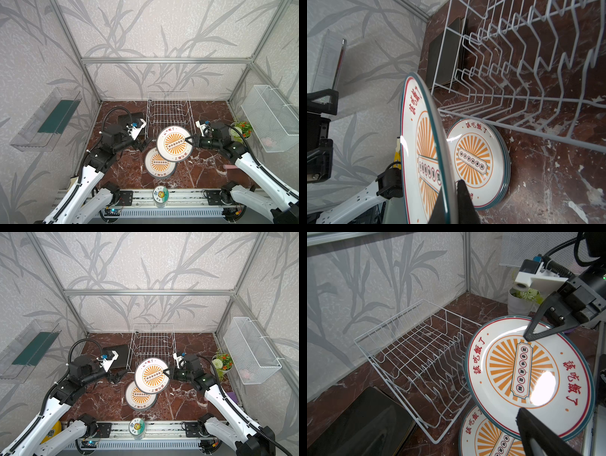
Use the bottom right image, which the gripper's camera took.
L/R offset to the round white sunburst plate at (529, 375) from the tips?
right 0.131 m
How far is the round white sunburst plate at (529, 375) in front of your fingers, counting only the gripper's forward direction?
0.111 m
